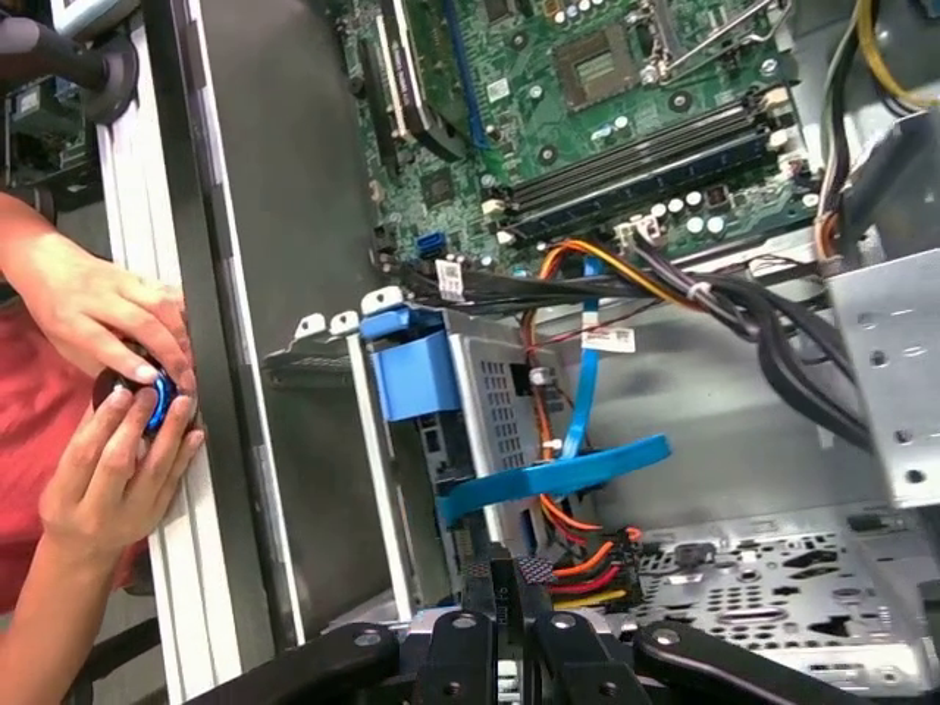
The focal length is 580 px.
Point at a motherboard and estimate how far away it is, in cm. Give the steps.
Pixel: (526, 125)
Edge pixels: (362, 138), (799, 138)
Size in the image = 799 - 362 = 437 px
Real size ≈ 26.7 cm
Distance = focal length × real size / size in the image = 580 × 26.7 / 437 = 35.4 cm
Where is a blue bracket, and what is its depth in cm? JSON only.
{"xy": [566, 476], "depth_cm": 16.5}
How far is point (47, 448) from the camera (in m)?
0.641
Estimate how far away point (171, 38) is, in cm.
24.9
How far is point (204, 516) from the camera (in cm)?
47.7
